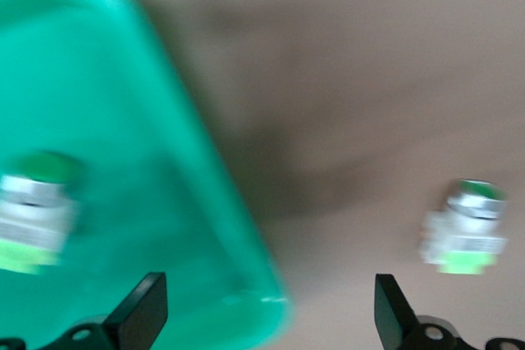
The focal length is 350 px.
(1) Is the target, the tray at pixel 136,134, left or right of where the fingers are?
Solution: left
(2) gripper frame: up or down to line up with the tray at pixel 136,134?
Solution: up
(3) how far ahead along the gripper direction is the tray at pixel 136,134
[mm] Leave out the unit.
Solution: 43
